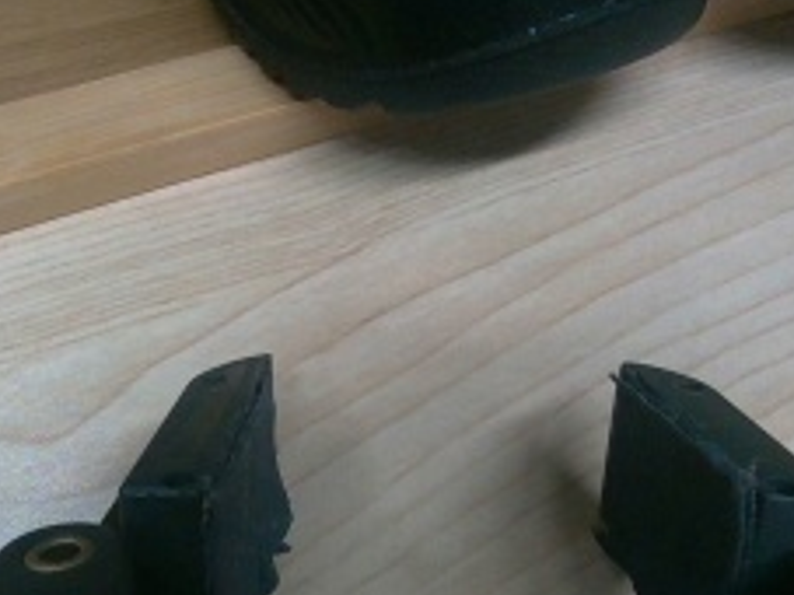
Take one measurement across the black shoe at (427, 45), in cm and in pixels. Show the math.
True size: about 7.3 cm
Edge pixels: (243, 45), (666, 45)
Apparent size = 666 - 243 = 423 px
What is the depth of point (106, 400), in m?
0.116
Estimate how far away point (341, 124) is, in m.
0.143
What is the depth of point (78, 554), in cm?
6.8
